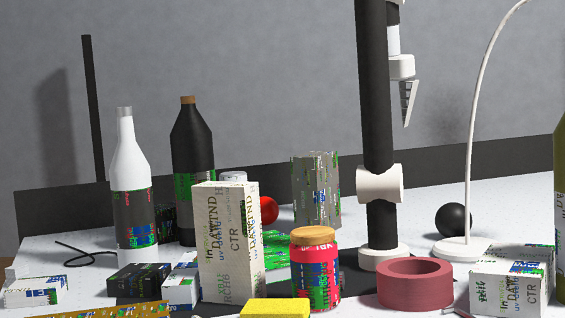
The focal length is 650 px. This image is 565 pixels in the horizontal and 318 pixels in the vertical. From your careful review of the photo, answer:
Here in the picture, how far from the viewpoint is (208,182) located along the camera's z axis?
1.002 meters

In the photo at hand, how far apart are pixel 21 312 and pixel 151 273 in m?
0.206

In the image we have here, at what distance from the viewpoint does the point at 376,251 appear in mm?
1088

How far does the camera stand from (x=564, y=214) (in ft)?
2.848

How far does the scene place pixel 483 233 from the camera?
4.259ft

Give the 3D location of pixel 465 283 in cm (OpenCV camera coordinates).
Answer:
(28.2, 19.2, 100.3)

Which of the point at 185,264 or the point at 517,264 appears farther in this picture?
the point at 185,264

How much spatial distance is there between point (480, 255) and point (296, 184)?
1.372ft

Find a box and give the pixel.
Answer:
[183,284]

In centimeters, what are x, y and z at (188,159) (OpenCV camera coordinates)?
(-19.2, 0.1, 132.5)

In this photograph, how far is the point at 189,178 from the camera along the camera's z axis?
4.363 feet

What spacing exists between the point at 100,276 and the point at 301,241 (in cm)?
45.6

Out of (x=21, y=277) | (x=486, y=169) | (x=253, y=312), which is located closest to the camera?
(x=253, y=312)

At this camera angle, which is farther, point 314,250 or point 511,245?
point 511,245

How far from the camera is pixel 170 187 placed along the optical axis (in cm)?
164.8

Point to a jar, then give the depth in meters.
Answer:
(315, 267), 0.910 meters

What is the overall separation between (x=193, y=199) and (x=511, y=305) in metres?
0.471

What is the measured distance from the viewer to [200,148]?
132.9 cm

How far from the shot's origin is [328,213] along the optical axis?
4.529 ft
